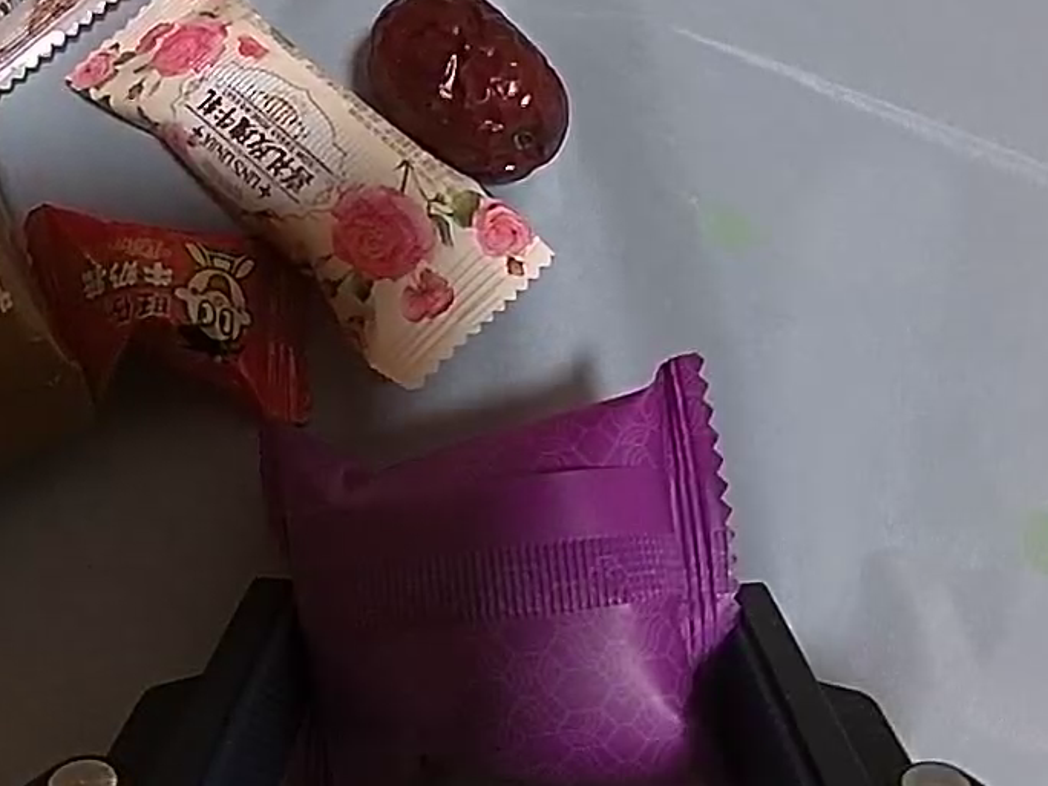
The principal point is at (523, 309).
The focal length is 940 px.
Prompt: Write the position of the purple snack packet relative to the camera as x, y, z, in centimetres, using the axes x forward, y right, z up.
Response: (9.4, 0.2, -2.4)

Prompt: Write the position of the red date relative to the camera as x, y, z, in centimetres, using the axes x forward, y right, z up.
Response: (12.6, -0.5, 3.7)

